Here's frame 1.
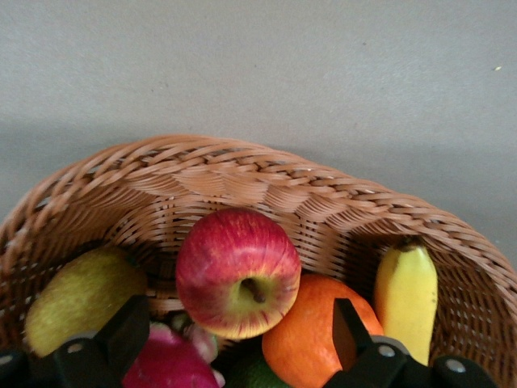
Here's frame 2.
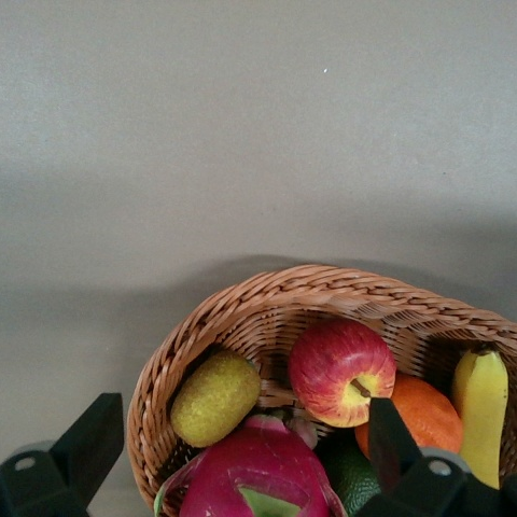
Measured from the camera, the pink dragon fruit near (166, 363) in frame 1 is 6.6 inches away.
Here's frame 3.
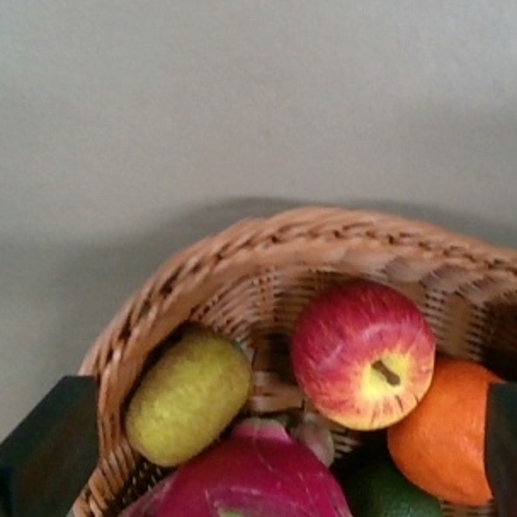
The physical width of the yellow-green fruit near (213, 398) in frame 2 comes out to 1.8 inches.
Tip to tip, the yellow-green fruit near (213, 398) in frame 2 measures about 2.6 inches.
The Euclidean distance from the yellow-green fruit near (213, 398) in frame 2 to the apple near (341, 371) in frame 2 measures 3.3 inches.
